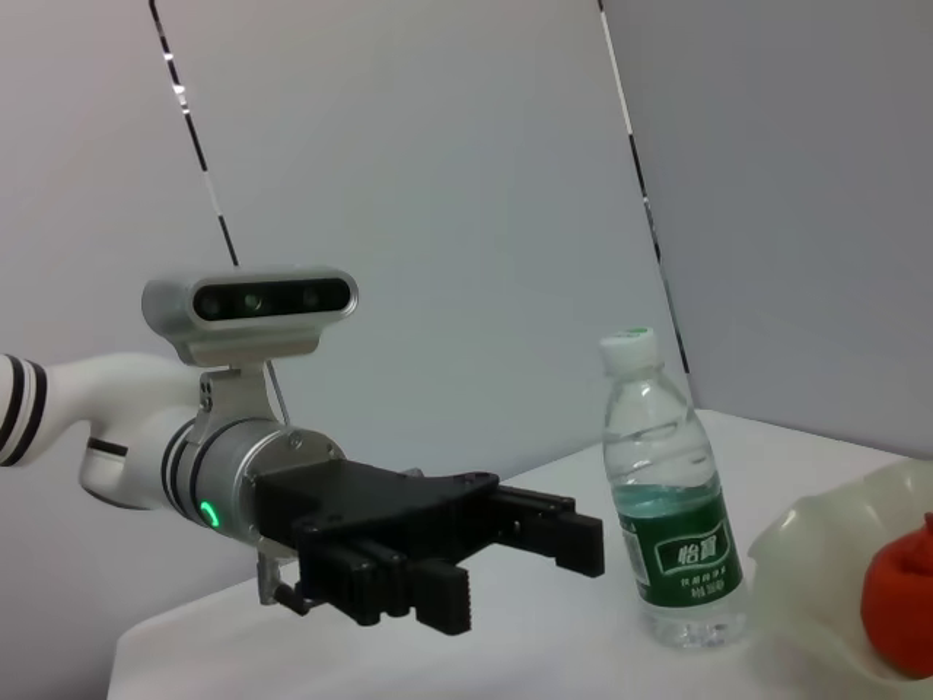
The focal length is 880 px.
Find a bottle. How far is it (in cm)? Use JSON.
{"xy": [669, 503], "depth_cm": 47.5}
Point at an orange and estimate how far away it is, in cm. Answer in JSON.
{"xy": [903, 591], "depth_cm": 41.0}
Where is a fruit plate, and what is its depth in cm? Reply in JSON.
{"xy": [831, 570], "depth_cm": 48.3}
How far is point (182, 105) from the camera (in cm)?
77.8
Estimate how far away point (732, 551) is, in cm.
49.2
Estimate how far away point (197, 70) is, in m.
0.779
